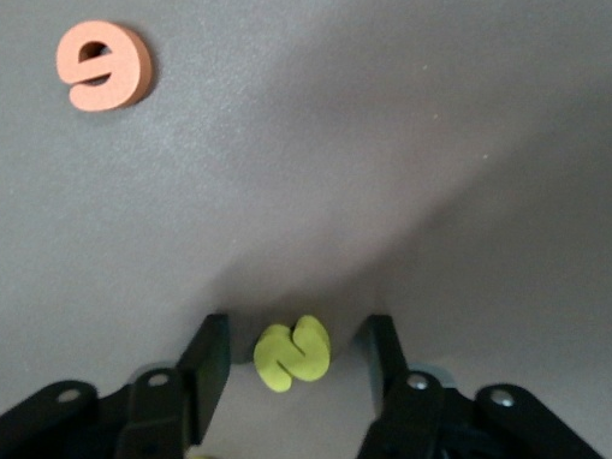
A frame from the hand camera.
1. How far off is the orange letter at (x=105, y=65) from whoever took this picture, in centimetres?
Somewhere near 13.6 cm.
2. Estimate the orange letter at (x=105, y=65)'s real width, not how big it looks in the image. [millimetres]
Just about 28 mm.
